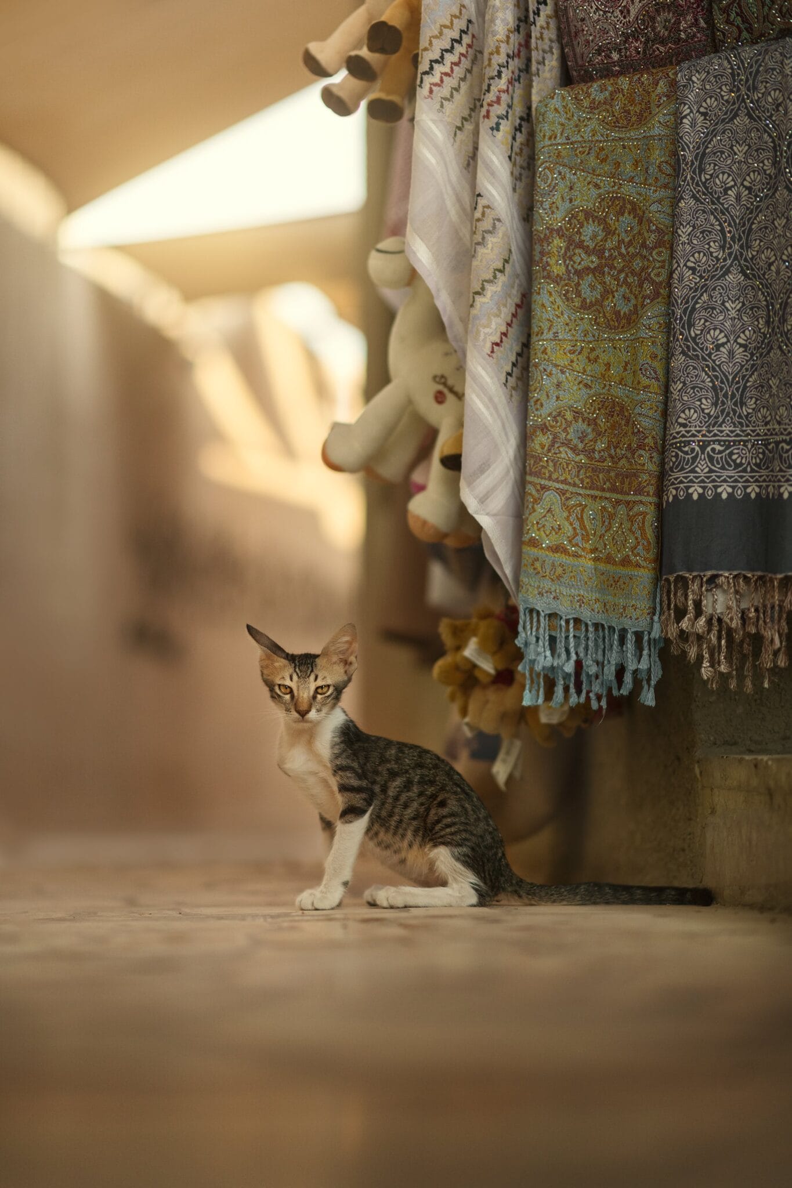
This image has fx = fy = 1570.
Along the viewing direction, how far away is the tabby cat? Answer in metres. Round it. 1.7 metres
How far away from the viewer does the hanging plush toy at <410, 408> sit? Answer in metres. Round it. 2.0 metres
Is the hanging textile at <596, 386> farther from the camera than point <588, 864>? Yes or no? no
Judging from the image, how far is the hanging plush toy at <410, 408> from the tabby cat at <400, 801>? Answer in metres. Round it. 0.5 metres
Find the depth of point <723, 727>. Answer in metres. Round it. 1.7 metres
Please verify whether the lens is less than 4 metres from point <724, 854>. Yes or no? yes
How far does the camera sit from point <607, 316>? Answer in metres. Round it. 1.7 metres
